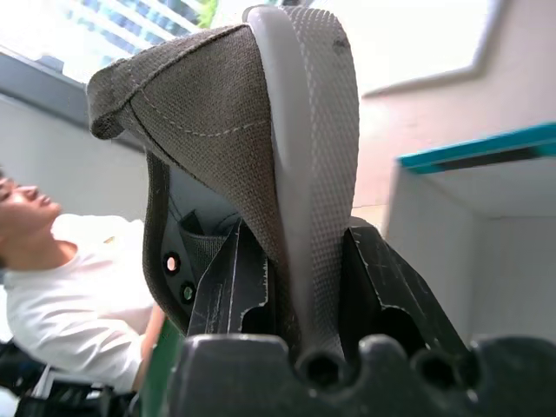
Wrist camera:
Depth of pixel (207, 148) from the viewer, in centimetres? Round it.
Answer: 8 centimetres.
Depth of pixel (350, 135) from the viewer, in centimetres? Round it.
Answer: 7 centimetres.
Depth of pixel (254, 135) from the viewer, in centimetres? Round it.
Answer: 7 centimetres.
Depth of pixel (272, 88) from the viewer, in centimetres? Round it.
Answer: 7 centimetres.
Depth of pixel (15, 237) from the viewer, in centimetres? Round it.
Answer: 79 centimetres.
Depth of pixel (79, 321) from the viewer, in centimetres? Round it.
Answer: 79 centimetres.
